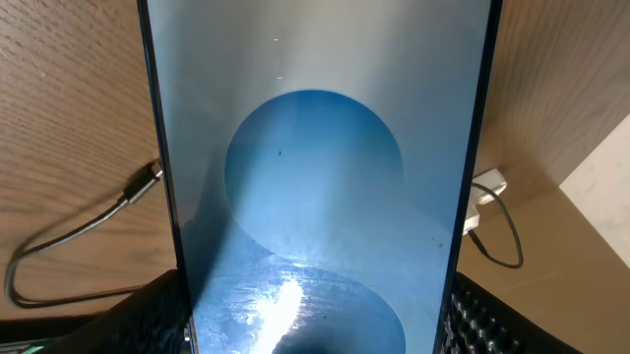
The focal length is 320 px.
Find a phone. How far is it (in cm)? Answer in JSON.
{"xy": [318, 93], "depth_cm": 7.3}
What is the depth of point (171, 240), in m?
0.287
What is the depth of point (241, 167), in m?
0.080
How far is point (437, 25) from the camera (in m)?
0.066
